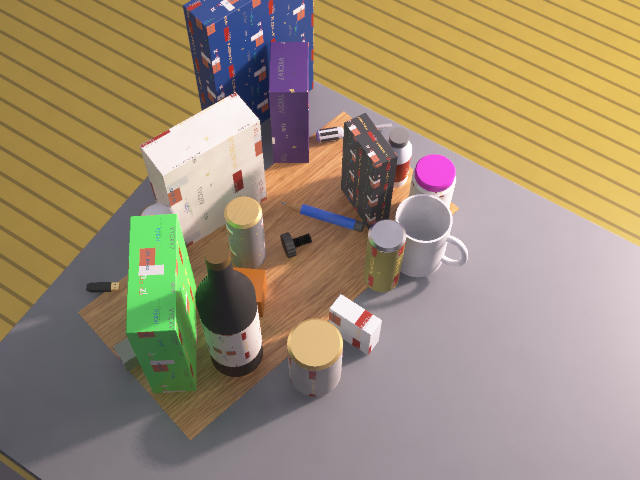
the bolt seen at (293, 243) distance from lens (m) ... 1.32
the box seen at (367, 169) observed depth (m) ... 1.26
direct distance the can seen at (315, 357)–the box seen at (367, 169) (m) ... 0.28
